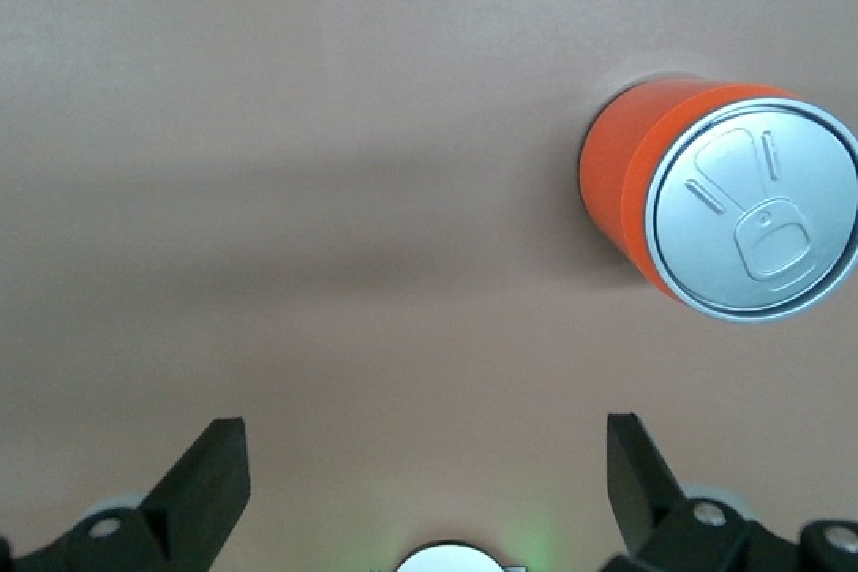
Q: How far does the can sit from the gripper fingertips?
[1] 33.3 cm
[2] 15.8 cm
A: 1
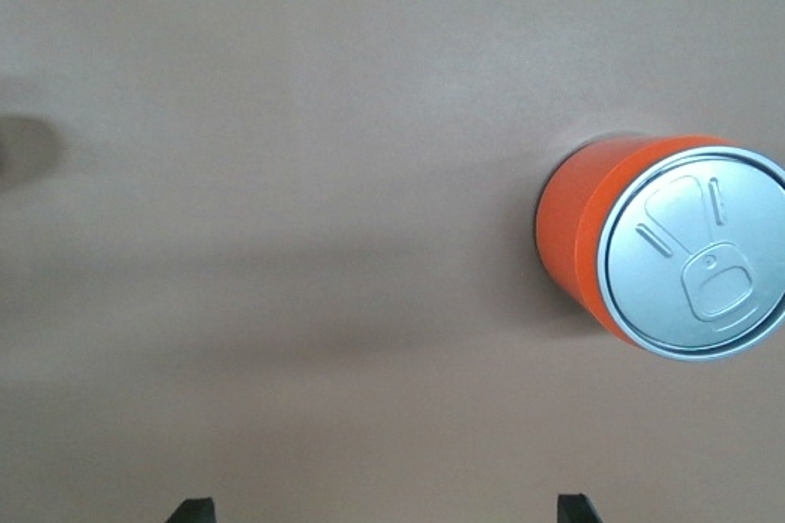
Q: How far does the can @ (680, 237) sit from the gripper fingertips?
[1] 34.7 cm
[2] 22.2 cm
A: 1
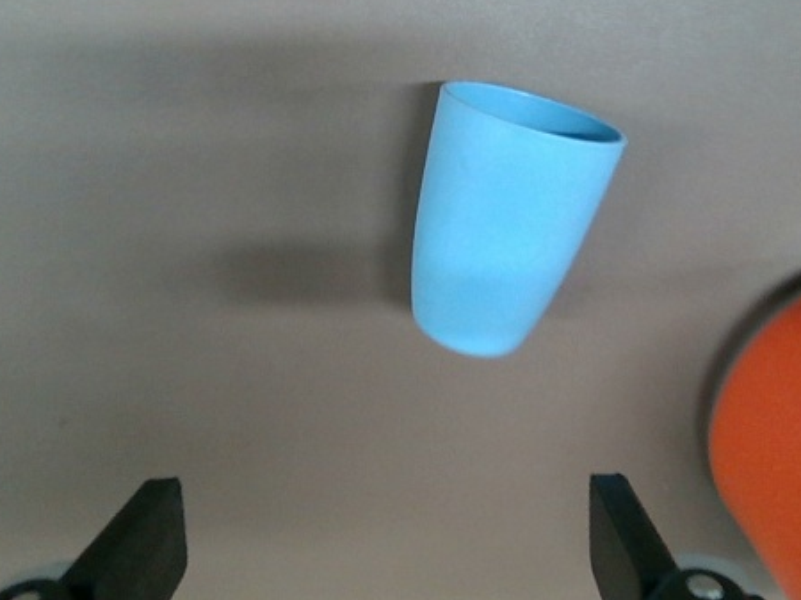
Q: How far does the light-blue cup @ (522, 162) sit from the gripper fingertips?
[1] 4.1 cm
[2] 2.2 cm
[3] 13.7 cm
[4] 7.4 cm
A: 3
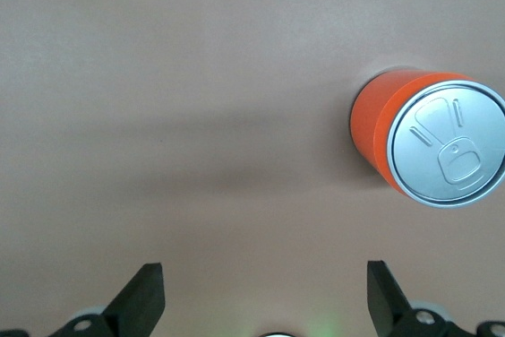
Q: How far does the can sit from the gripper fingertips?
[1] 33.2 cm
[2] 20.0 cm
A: 1
